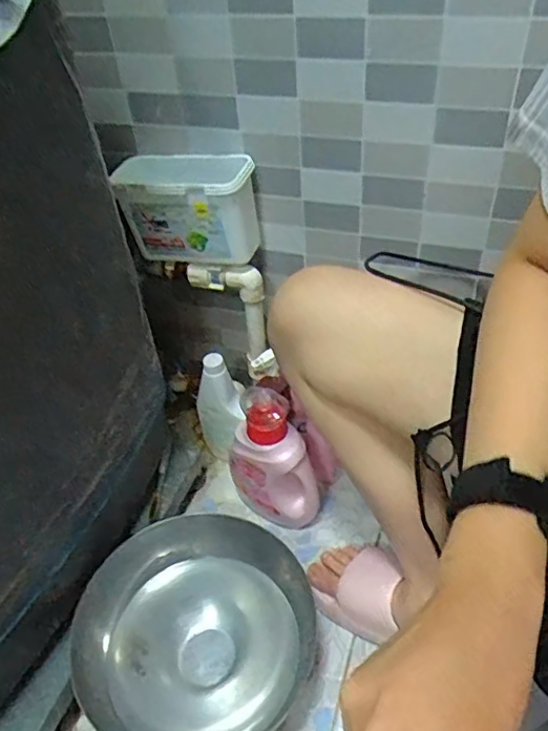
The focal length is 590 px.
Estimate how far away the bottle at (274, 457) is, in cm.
81.5
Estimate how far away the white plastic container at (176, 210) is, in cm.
75.0
